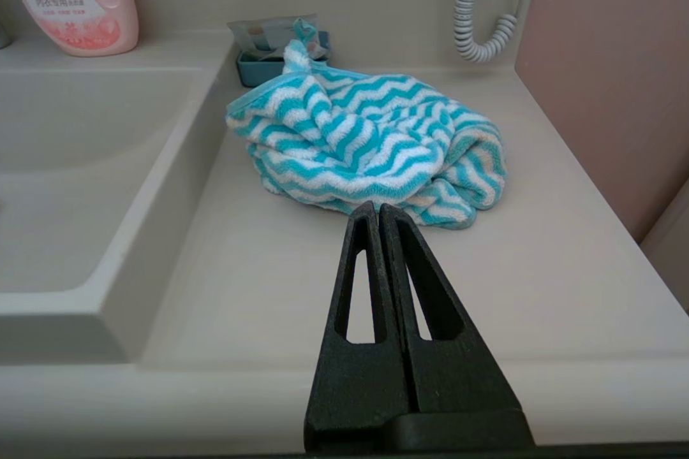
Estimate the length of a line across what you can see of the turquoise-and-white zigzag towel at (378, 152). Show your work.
Physical size ≈ 21.7 cm
Opposite edges: (252, 89), (488, 208)
Size in the image = sqrt((488 - 252)^2 + (208 - 89)^2) = 264 px
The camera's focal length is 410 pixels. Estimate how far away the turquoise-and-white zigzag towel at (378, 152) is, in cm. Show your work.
Distance = focal length * physical size / size in the image = 410 * 21.7 / 264 = 33.7 cm
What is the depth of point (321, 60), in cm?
49.6
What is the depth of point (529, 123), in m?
0.454
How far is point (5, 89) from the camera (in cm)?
45.0
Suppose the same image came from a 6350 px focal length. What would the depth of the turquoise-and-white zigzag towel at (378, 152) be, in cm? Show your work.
Distance = focal length * physical size / size in the image = 6350 * 21.7 / 264 = 522.0 cm
